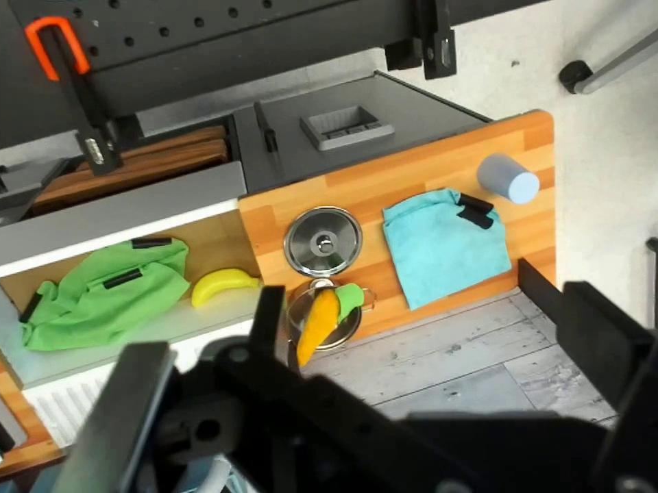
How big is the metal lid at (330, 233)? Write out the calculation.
Actual size ≈ 9.9 cm
Edges: (295, 269), (350, 215)
Apparent size = √((350 - 295)² + (269 - 215)²) = 77 px
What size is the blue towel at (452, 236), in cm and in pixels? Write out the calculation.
Actual size ≈ 15.0 cm
Edges: (393, 261), (499, 218)
Apparent size = √((499 - 393)² + (261 - 218)²) = 114 px
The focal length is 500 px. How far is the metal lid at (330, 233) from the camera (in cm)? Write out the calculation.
Distance = focal length · actual size / apparent size = 500 · 9.9 / 77 = 64.3 cm
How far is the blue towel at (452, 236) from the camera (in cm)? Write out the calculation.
Distance = focal length · actual size / apparent size = 500 · 15.0 / 114 = 65.8 cm
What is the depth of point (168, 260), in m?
0.68
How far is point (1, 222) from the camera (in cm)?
78.7
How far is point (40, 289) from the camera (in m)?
0.67
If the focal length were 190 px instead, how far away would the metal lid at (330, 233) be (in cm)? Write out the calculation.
Distance = focal length · actual size / apparent size = 190 · 9.9 / 77 = 24.4 cm
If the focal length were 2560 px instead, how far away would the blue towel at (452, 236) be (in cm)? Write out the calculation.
Distance = focal length · actual size / apparent size = 2560 · 15.0 / 114 = 336.8 cm
